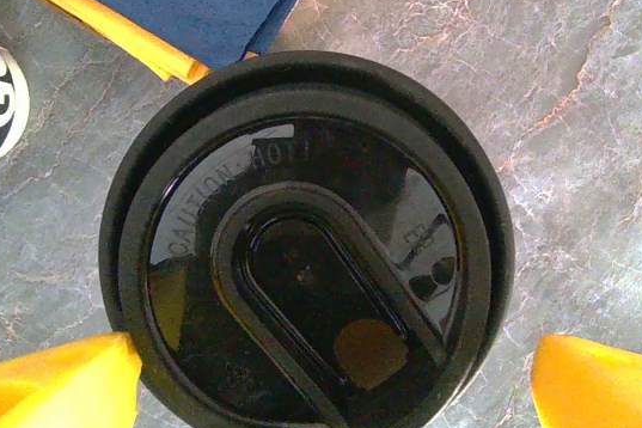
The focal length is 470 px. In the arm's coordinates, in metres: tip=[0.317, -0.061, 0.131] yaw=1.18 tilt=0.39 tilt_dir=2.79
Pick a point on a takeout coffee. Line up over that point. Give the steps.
Takeout coffee: pixel (306, 258)
Where the gripper would land: (339, 355)
Error right in the image ≈ -0.006 m
Error up in the image ≈ 0.020 m
Image right, in the arm's axes = (cos(yaw), sin(yaw)) = (cos(1.18), sin(1.18)) = (0.381, 0.925)
Image up, in the arm's axes = (-sin(yaw), cos(yaw)) = (-0.925, 0.381)
Move = error right · image right + error up · image up = -0.006 · (0.381, 0.925) + 0.020 · (-0.925, 0.381) = (-0.021, 0.002) m
New position = tip + move = (0.317, -0.061) + (-0.021, 0.002) = (0.296, -0.059) m
Distance to move = √((-0.021)² + 0.002²) = 0.021 m
Lined up before the move (within 0.02 m)? 0.021 ≥ 0.02, so no
